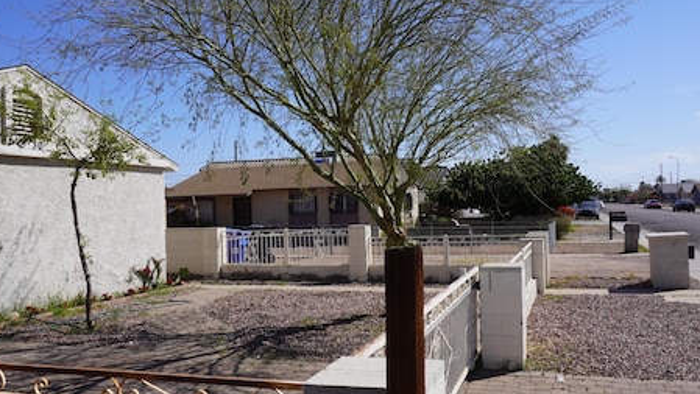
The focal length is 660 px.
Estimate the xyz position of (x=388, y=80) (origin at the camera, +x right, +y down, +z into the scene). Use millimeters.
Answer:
(402, -1204, 6782)

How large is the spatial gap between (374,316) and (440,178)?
8.75ft

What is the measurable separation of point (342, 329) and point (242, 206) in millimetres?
27669

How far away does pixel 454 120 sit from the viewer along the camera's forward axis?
747 cm

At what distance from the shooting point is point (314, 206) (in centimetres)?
3540

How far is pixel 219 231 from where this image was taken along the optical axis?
18322mm

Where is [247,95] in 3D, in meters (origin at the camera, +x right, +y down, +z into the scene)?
(-1.14, -1.12, 7.32)

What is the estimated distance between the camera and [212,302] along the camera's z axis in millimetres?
13701

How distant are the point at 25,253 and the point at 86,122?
3.20 metres

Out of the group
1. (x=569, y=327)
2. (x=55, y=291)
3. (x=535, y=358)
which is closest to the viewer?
(x=535, y=358)

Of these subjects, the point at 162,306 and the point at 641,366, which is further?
the point at 162,306

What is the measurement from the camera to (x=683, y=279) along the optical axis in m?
13.7

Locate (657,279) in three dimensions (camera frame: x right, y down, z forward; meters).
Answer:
(6.53, 1.76, 13.94)

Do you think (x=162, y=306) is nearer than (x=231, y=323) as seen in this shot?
No

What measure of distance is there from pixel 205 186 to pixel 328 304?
25.2m

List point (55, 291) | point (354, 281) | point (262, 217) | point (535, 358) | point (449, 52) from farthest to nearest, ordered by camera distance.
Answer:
point (262, 217), point (354, 281), point (55, 291), point (535, 358), point (449, 52)

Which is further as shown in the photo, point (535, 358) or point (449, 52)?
point (535, 358)

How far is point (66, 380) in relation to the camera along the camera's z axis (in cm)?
780

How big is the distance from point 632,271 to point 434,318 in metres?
12.9

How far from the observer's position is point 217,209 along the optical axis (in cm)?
3783

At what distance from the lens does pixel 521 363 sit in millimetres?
7444

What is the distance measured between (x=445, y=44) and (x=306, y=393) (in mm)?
4350

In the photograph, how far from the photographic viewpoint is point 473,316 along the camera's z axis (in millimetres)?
7726
